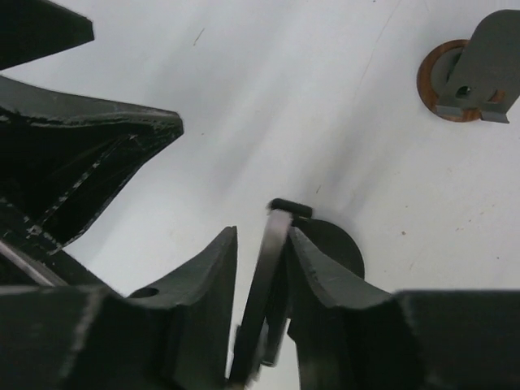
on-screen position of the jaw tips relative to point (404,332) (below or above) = above
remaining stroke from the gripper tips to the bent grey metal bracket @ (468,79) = 19.4 centimetres
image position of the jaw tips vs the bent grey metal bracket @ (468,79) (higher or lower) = lower
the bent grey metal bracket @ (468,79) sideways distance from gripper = right 19.6 centimetres
